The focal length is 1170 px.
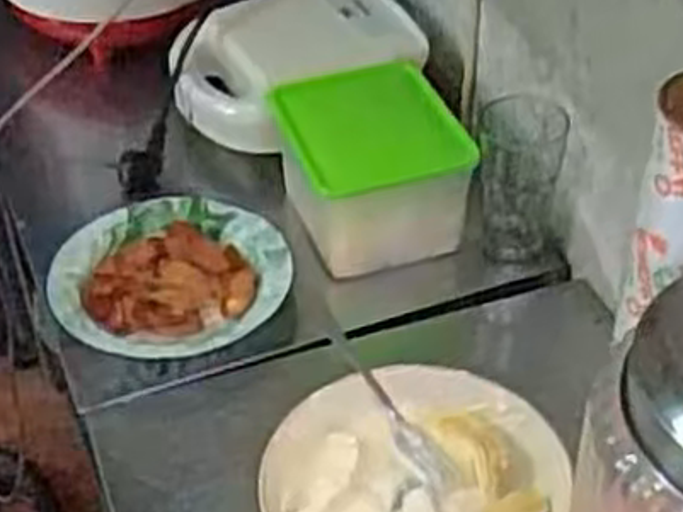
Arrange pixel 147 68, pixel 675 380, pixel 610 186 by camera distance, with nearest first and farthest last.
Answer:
pixel 675 380 → pixel 610 186 → pixel 147 68

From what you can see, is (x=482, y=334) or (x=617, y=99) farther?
(x=482, y=334)

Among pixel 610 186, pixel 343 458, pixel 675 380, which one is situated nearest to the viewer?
pixel 675 380

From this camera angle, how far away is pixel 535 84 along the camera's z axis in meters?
1.064

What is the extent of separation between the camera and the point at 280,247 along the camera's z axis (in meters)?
1.055

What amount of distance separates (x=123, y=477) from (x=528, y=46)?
516mm

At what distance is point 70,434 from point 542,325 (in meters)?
1.019

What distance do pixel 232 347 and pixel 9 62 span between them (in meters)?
0.874

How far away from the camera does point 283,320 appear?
1.013 m

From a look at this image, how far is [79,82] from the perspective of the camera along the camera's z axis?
4.405 feet

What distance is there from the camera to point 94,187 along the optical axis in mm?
1441

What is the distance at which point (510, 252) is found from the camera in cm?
109.8

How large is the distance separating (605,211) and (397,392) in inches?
9.98

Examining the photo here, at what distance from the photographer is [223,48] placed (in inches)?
47.09

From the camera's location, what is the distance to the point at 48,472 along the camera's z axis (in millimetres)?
1840

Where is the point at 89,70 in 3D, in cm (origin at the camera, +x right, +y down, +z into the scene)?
(-28.5, -21.0, 134.0)

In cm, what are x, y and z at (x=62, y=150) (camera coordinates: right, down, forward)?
(-33.3, -12.5, 140.6)

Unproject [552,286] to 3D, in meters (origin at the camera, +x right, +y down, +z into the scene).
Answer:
(0.194, 0.028, 1.070)

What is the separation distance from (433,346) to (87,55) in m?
0.526

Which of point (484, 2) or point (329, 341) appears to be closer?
point (329, 341)

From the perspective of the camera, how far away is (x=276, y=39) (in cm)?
123.8

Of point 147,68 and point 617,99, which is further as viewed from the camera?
point 147,68

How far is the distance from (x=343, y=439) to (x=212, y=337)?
0.540 feet
